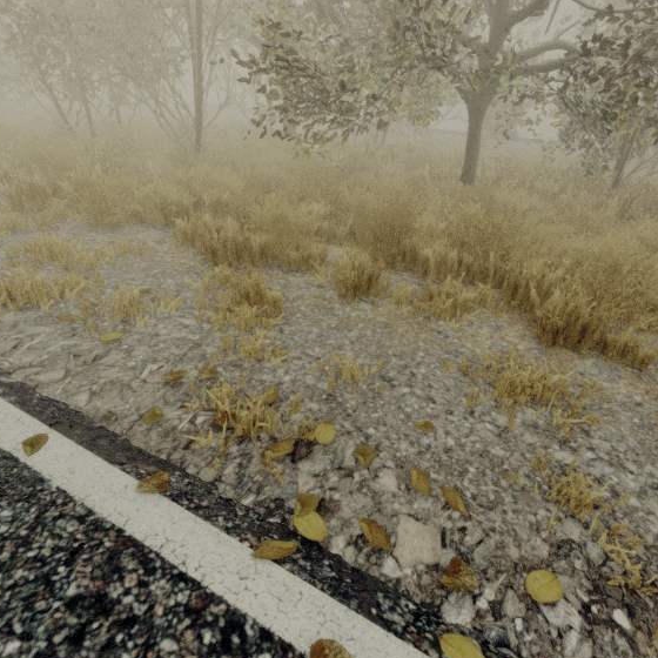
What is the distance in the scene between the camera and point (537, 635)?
3.84 ft

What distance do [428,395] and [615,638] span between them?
126cm

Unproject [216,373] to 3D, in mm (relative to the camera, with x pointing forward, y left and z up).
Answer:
(2191, 646, -258)

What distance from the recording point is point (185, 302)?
3032mm

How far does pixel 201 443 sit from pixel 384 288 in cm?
231

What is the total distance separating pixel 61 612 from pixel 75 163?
6.99 meters

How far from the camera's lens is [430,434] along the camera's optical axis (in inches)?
77.1

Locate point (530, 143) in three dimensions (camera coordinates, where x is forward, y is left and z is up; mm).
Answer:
(20714, -11193, 10226)

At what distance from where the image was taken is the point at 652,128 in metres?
7.33

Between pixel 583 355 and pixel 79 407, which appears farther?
pixel 583 355

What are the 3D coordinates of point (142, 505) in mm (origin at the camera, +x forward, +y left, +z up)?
(1350, 662, -633)

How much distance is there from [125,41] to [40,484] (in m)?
9.73

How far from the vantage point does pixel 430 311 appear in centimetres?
313

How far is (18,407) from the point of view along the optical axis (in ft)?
5.74

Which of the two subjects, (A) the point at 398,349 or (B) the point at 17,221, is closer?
(A) the point at 398,349

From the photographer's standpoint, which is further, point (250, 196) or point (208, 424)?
point (250, 196)

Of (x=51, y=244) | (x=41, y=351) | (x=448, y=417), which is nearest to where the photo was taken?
(x=448, y=417)

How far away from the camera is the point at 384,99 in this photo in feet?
21.8

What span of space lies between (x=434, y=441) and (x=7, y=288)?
129 inches

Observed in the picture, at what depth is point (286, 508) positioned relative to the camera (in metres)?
1.50

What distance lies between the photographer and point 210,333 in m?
2.67

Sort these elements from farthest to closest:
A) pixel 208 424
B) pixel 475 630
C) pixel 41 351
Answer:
1. pixel 41 351
2. pixel 208 424
3. pixel 475 630

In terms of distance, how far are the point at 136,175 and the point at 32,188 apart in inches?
50.3
